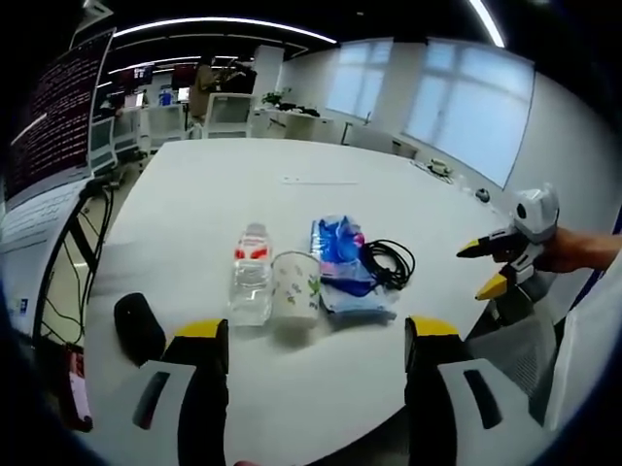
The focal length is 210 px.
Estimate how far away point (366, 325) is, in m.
0.260
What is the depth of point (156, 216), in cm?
33.1
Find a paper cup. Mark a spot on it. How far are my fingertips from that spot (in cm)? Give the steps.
Where the fingertips would meet: at (313, 310), depth: about 12.4 cm
Paper cup: at (294, 269), depth: about 23.4 cm
Ahead = object depth - fingertip depth = 23.4 - 12.4 = 11.0 cm
Right of the fingertips: about -2.3 cm
Down from the fingertips: about -0.7 cm
Total distance = sqrt(ahead^2 + right^2 + down^2) = sqrt(11.0^2 + (-2.3)^2 + (-0.7)^2) = 11.3 cm
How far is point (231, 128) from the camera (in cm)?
160.3
